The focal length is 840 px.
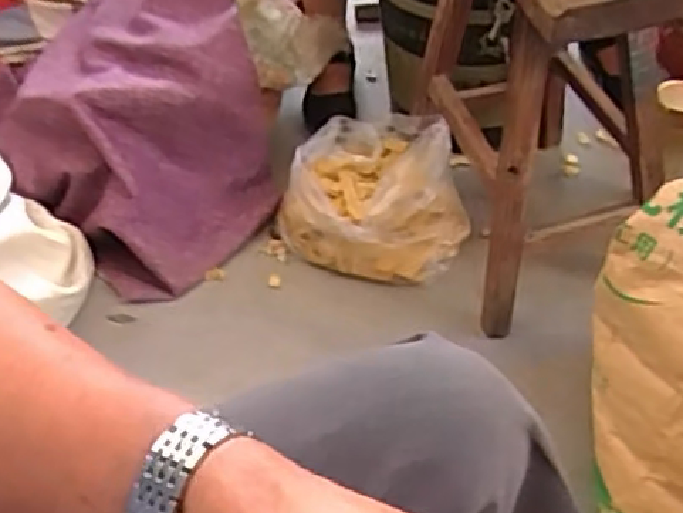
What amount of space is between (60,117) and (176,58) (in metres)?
0.174

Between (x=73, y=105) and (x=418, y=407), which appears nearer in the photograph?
(x=418, y=407)

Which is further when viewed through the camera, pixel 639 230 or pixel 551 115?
pixel 551 115

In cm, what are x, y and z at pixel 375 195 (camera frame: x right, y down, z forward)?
(4.7, -8.0, 112.0)

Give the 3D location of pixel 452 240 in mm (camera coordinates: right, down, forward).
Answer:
(154, -21, 1152)

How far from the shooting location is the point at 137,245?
44.88 inches

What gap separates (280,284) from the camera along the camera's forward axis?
1.164m

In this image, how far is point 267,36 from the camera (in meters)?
1.306

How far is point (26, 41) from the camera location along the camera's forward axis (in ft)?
5.085

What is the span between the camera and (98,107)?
3.869ft

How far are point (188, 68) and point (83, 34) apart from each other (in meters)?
0.219

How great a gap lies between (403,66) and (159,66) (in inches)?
13.93

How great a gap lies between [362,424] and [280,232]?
2.721 ft

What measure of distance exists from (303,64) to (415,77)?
0.600ft

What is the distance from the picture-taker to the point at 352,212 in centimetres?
115.0

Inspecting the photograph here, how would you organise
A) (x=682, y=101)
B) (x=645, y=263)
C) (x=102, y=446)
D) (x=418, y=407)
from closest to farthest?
(x=102, y=446) → (x=418, y=407) → (x=645, y=263) → (x=682, y=101)

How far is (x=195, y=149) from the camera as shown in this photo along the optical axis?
3.976ft

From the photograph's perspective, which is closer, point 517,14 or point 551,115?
point 517,14

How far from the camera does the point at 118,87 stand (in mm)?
1199

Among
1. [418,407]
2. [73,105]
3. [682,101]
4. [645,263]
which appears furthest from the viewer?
[73,105]

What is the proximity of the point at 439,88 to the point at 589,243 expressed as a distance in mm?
294

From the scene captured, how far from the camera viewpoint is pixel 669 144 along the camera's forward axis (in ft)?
3.592

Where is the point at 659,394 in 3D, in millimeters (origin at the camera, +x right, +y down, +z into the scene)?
(287, 124, 723)
